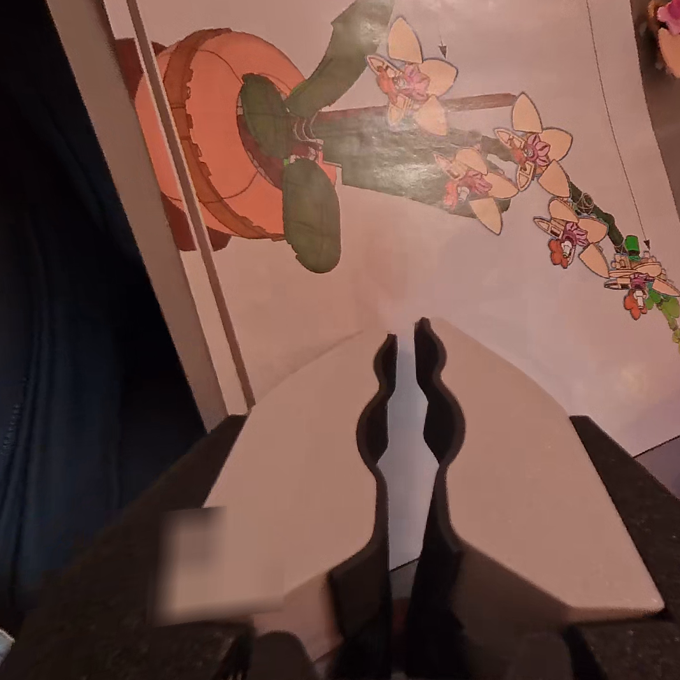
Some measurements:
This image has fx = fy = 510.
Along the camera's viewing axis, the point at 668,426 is 16.4 cm out.
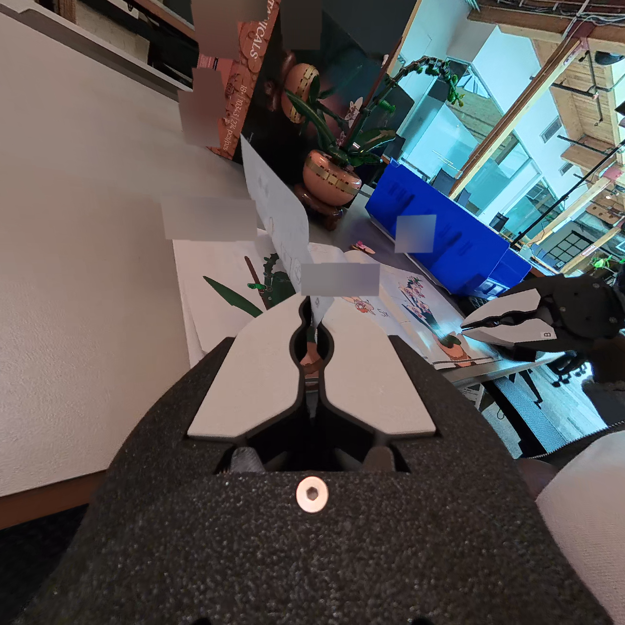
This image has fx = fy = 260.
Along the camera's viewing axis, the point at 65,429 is 8.7 cm out.
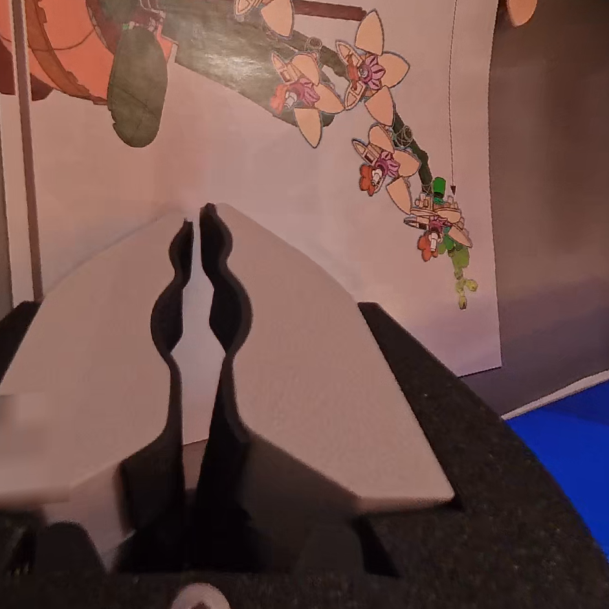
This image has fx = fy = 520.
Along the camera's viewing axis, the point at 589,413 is 21.1 cm out.
